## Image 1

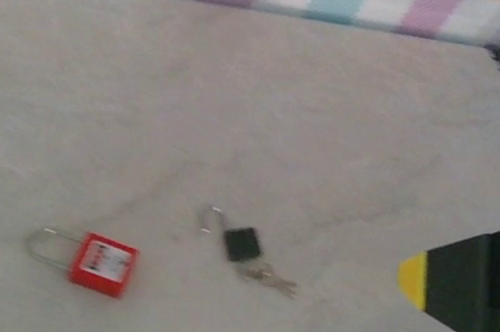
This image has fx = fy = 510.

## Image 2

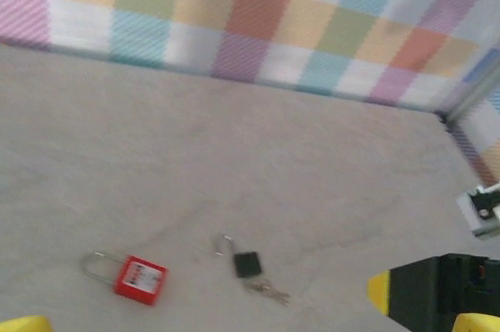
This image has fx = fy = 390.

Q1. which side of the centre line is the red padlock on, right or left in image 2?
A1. Left

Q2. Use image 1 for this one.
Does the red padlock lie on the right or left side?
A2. Left

